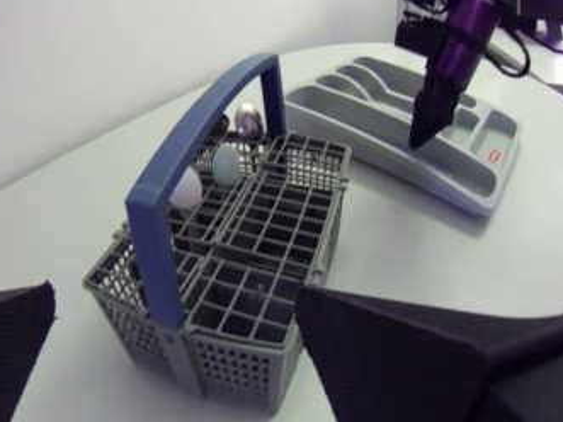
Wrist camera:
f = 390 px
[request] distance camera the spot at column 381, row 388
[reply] 0.078 meters.
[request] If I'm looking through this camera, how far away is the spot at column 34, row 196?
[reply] 0.500 meters.
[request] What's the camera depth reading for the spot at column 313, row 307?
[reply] 0.112 meters.
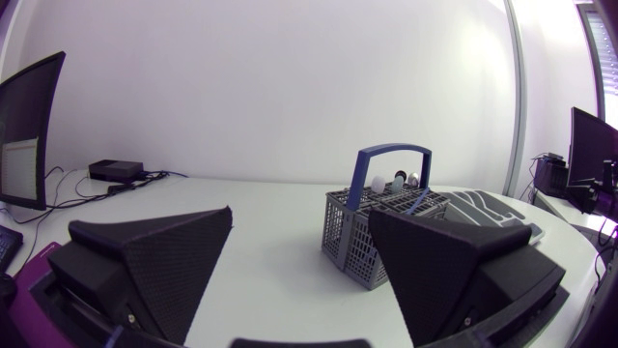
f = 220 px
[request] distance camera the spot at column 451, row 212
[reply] 0.488 meters.
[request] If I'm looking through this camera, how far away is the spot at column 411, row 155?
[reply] 0.848 meters.
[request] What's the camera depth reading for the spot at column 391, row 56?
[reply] 0.751 meters.
